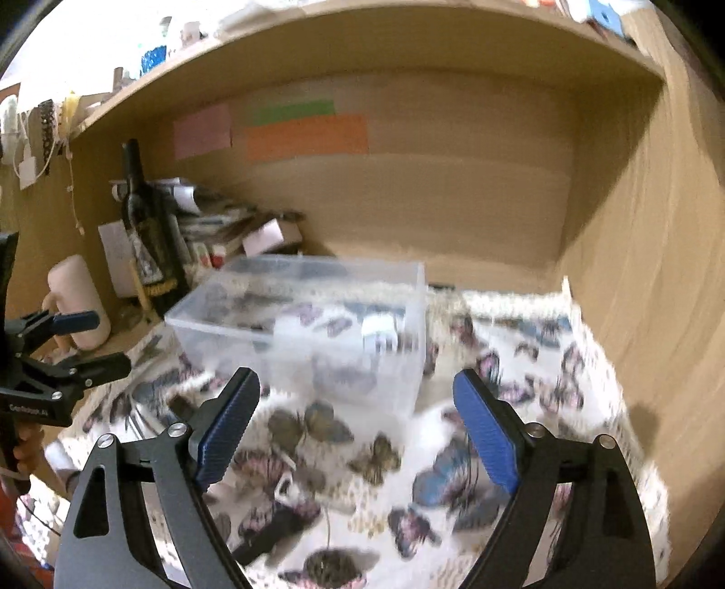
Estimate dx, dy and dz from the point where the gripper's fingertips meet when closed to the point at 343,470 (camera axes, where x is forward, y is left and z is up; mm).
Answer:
(62, 10, -96)

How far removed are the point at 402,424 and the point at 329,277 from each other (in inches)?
8.65

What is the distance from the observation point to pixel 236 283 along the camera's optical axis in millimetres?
400

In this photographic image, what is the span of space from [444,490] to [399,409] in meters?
0.085

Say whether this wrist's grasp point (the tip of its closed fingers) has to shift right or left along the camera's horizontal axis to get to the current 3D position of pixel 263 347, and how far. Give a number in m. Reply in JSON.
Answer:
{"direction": "left", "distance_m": 0.079}

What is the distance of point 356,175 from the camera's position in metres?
0.390

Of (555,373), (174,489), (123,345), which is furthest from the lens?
(123,345)

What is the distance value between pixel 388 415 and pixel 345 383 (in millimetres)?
50

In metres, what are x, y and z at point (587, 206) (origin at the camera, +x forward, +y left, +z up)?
(0.262, -0.309, 0.126)

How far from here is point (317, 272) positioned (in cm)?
37.1

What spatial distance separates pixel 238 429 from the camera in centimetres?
8.3

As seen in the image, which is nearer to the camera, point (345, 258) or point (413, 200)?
point (413, 200)

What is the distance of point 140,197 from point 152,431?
0.308 m

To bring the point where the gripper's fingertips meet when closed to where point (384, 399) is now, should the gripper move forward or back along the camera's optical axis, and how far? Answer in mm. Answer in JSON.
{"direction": "forward", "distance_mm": 101}

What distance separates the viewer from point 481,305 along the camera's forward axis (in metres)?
0.362

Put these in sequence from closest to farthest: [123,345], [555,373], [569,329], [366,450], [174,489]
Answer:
[174,489]
[366,450]
[555,373]
[569,329]
[123,345]

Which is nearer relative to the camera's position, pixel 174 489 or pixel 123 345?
pixel 174 489

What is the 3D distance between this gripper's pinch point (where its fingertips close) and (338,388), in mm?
114

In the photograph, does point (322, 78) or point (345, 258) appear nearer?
point (322, 78)

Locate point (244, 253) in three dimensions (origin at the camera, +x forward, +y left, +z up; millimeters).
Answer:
(424, 180, 77)

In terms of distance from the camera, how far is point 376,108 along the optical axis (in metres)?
0.327

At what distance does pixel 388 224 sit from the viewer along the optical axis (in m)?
0.419

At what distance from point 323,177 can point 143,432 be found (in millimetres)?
417

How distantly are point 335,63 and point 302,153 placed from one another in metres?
0.159

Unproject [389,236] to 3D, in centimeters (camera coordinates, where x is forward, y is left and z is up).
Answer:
(42.9, -5.4, 10.1)

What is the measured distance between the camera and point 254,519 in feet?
0.491

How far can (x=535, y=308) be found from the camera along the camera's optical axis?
334 millimetres
